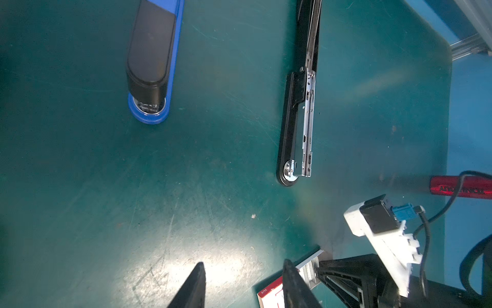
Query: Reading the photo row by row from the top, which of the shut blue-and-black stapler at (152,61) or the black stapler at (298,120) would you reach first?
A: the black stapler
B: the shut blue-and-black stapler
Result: B
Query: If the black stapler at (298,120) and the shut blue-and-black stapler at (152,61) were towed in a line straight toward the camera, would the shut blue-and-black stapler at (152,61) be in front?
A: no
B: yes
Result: B
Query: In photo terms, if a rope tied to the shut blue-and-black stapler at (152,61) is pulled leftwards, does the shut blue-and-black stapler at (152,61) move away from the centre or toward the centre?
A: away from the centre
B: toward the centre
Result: A
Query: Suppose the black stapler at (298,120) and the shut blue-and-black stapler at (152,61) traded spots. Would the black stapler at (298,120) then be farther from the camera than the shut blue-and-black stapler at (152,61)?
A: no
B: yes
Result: A
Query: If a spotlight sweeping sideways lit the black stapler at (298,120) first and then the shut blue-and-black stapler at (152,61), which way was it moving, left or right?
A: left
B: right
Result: A
